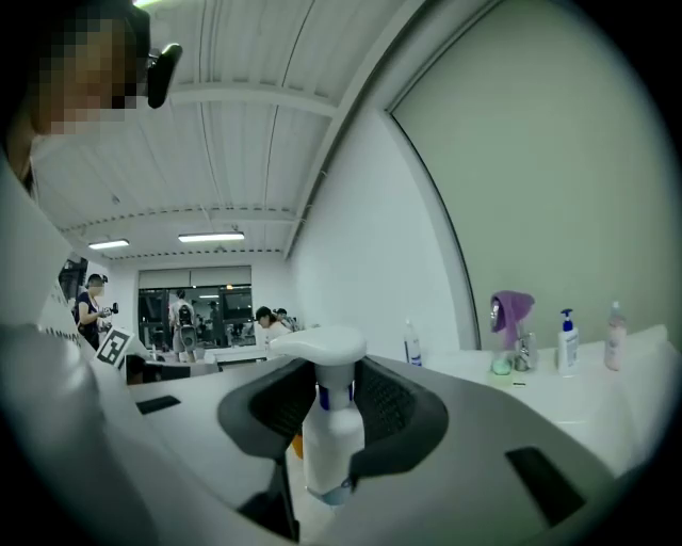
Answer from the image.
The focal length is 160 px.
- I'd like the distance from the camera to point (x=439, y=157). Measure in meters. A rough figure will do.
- About 0.72 m
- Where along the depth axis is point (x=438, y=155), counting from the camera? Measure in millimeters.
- About 726 mm
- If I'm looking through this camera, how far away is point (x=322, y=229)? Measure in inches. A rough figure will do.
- About 81 in
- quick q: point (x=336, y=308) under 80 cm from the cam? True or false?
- False
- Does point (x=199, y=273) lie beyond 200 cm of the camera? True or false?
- True
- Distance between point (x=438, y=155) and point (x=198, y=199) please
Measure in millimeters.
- About 3025 mm
